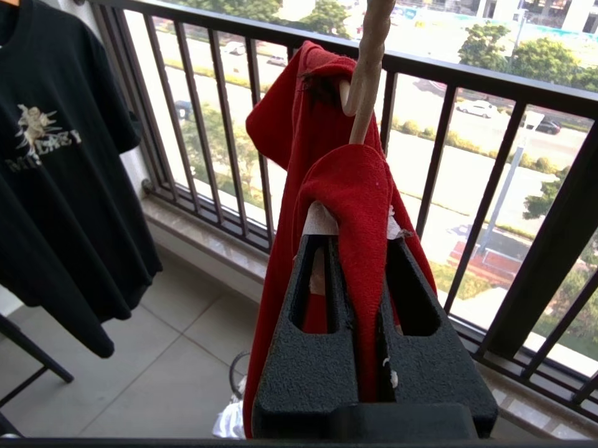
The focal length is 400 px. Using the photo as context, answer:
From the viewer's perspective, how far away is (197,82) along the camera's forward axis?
1301 millimetres

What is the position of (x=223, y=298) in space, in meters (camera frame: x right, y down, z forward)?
(-0.315, 0.315, 1.720)

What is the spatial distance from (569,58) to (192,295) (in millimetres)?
1538

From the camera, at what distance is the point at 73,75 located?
0.802 m

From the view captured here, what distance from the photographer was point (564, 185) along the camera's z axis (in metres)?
0.739

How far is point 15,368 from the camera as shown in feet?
4.959

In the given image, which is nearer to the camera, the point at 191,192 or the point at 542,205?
the point at 542,205

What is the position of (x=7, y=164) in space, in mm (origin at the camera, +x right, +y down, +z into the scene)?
(-503, -103, 710)

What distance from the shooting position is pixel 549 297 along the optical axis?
90.8 centimetres

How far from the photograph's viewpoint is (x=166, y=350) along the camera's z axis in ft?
5.118

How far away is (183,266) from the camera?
1.864 metres

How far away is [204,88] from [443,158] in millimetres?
804

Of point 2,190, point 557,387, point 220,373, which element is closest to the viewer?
point 2,190

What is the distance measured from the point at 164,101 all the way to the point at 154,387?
3.382 ft

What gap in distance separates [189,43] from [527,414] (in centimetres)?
142.1

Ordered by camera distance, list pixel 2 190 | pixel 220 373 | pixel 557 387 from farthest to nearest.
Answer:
pixel 220 373
pixel 557 387
pixel 2 190

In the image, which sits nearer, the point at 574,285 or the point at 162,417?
the point at 574,285

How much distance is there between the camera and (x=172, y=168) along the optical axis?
1.683 metres

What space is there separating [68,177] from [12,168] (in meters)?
0.117

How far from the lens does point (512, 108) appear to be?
73.6 cm

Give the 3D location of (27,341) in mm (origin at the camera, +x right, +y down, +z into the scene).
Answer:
(-863, 375, 1305)

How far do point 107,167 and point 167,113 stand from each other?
64.2 centimetres
